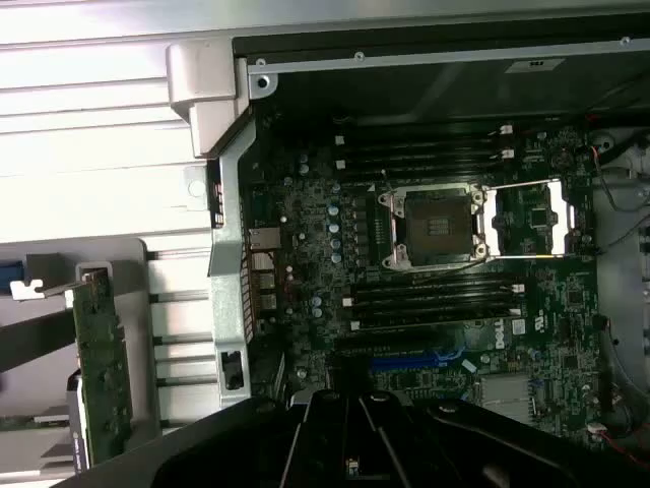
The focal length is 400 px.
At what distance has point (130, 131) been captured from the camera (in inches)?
14.29

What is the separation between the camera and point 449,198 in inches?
13.73

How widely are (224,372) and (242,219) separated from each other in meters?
0.081

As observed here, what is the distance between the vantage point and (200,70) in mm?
198

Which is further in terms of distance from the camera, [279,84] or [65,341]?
[65,341]

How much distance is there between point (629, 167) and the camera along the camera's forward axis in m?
0.367

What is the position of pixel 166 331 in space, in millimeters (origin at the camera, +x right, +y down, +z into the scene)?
(-146, 77, 369)

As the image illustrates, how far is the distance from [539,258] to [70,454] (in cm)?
44.5

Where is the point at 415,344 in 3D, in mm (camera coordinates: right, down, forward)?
(81, 84, 352)

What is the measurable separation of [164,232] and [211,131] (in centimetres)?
19.2

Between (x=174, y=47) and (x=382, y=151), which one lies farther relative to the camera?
(x=382, y=151)

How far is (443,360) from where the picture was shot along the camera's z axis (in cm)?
34.2

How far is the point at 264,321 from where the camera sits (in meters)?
0.334

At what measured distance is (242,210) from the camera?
220mm

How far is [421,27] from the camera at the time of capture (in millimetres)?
200

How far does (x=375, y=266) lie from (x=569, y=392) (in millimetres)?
211

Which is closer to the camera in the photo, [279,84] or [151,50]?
[279,84]

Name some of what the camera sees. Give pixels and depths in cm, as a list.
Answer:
- gpu (101,376): 30.4 cm
- open CPU socket (436,229): 34.9 cm
